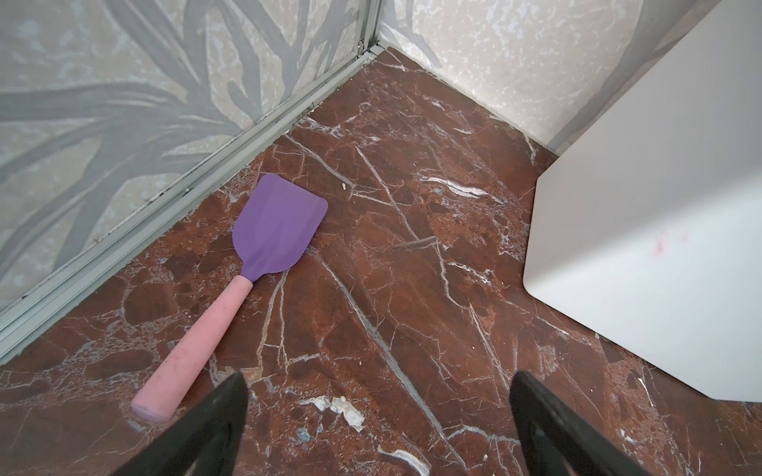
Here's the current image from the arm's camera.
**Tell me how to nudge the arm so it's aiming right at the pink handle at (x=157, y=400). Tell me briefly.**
14.1 centimeters left and 7.7 centimeters down, roughly.

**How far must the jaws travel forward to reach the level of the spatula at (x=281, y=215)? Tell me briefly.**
Looks like 18.3 centimeters.

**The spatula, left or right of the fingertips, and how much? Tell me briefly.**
Roughly 9.3 centimeters left for the spatula.

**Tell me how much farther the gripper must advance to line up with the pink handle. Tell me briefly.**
4.9 centimeters or so.

